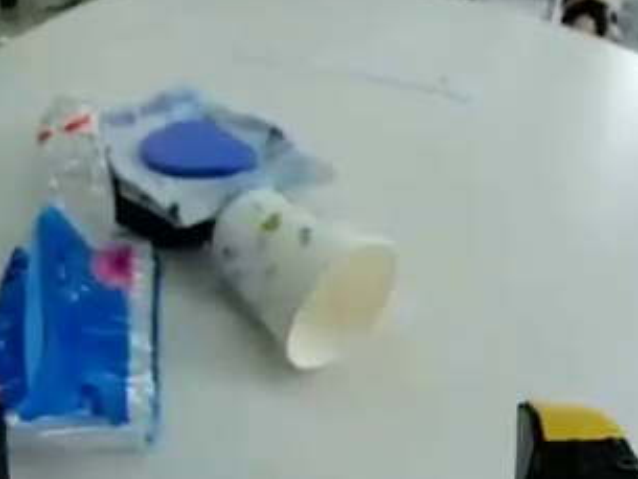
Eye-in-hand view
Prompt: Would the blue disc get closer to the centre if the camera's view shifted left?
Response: yes

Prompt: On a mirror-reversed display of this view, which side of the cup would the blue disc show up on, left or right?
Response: right

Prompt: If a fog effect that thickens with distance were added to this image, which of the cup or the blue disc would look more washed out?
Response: the blue disc

